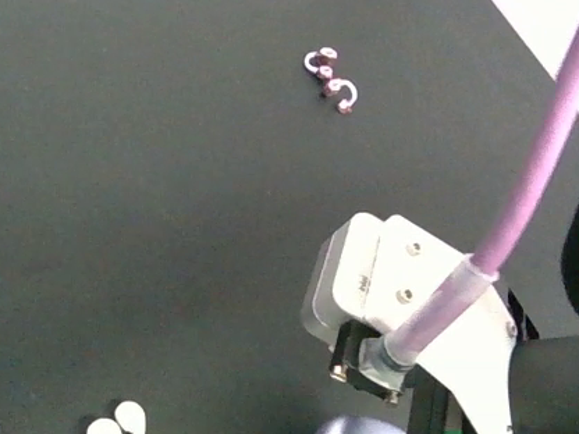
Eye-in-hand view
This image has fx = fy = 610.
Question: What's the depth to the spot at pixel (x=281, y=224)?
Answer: 389 mm

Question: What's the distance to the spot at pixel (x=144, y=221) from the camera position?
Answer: 338 mm

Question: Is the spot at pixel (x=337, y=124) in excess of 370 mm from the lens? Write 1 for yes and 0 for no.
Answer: 1

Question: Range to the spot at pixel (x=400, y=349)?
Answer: 177 mm

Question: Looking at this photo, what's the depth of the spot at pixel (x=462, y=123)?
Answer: 570 mm

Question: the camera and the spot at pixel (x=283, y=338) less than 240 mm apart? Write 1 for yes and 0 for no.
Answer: 0

